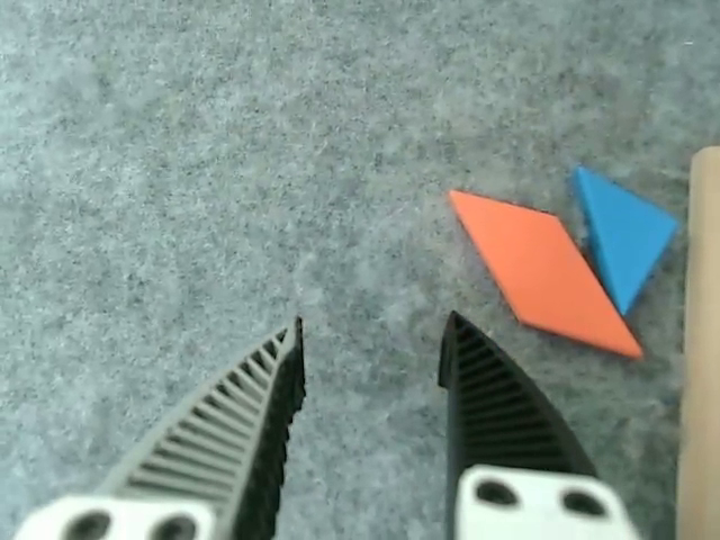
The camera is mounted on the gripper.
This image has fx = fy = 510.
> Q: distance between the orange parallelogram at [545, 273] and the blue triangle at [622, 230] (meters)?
0.027 meters.
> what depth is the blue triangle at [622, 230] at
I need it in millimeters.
157 millimeters.
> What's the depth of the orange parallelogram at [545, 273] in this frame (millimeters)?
159 millimeters.
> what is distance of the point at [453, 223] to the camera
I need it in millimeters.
174 millimeters.
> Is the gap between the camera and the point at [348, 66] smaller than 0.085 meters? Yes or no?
No.
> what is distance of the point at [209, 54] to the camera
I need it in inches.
8.0 inches.
